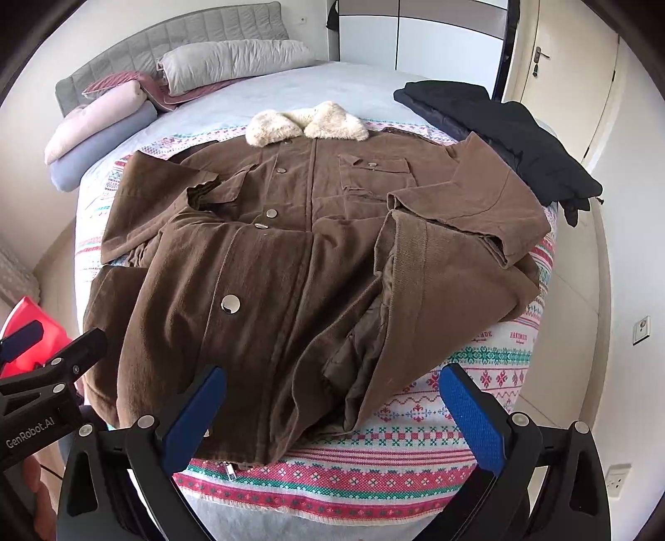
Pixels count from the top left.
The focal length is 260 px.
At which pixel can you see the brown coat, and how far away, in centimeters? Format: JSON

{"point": [291, 258], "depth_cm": 22.2}

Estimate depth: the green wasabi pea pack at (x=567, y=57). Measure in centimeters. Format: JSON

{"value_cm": null}

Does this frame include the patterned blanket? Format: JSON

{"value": true}

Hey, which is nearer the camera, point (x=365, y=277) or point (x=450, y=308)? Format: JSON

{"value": "point (x=450, y=308)"}

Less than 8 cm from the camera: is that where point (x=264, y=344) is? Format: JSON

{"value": false}

